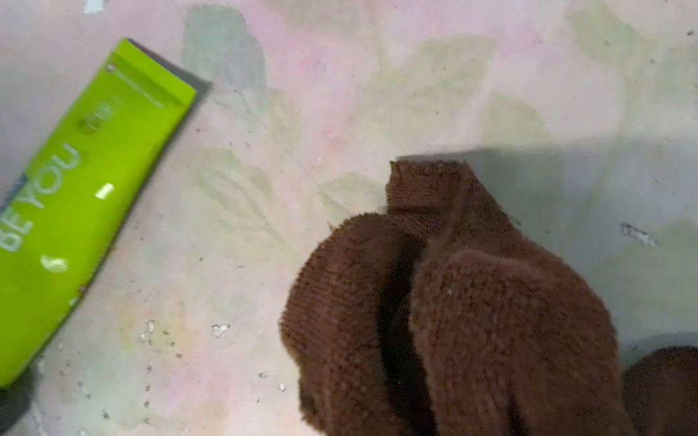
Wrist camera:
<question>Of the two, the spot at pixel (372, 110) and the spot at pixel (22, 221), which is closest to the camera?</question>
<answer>the spot at pixel (372, 110)</answer>
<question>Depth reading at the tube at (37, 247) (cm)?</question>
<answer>19.9 centimeters</answer>
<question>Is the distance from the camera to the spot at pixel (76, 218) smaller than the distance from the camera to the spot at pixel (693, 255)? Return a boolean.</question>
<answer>false</answer>
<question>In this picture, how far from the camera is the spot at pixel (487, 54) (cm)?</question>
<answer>15.3 centimeters</answer>
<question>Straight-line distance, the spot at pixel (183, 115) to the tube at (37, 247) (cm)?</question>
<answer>6.8 centimeters</answer>
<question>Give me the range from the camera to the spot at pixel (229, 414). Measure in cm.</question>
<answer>18.2 centimeters</answer>
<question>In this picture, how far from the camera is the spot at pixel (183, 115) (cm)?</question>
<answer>19.9 centimeters</answer>
